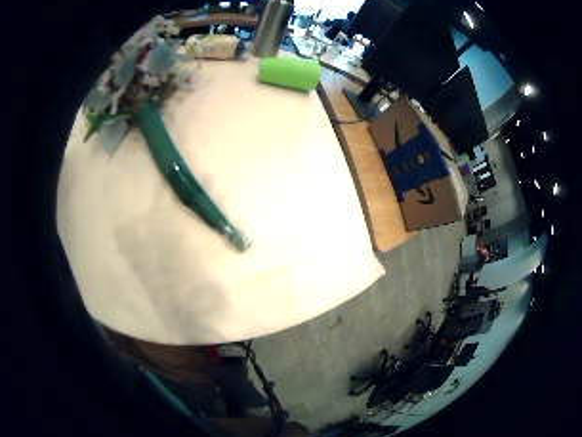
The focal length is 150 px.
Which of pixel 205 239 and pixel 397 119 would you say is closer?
pixel 205 239

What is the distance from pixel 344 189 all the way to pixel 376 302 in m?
1.456

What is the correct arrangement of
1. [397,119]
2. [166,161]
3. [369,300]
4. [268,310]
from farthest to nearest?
[369,300], [397,119], [268,310], [166,161]

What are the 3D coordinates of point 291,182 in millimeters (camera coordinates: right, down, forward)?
(0, -56, 224)

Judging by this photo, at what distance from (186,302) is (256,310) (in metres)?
0.094

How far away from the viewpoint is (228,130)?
7.85 inches

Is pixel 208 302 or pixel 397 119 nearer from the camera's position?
pixel 208 302

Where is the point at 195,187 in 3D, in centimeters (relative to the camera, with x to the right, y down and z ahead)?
(-11.5, -3.4, 15.5)

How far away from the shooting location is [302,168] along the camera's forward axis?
235 mm

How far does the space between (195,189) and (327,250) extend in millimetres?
205

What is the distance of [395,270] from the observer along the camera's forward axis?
4.275ft

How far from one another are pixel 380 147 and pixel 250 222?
0.427m

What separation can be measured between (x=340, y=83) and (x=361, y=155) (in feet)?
1.152

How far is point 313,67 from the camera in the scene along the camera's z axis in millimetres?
202

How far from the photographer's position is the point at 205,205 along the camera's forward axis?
0.159 meters

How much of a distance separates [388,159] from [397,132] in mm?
83

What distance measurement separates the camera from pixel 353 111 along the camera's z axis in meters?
0.384

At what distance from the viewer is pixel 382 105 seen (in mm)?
428

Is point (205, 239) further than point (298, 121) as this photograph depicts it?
No

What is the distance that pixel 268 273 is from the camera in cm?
19.4

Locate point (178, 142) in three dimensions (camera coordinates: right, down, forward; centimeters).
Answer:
(-17.3, -11.2, 16.9)

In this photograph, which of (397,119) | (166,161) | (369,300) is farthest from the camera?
(369,300)

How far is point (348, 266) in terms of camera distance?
23.9cm
